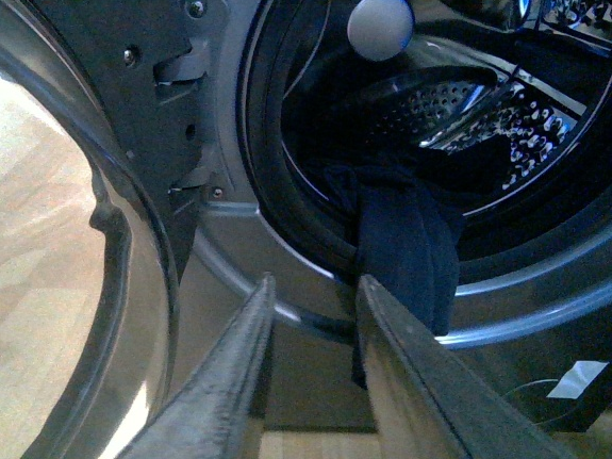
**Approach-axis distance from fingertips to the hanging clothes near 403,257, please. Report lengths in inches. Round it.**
10 in

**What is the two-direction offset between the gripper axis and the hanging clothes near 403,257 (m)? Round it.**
right 0.12 m, down 0.19 m

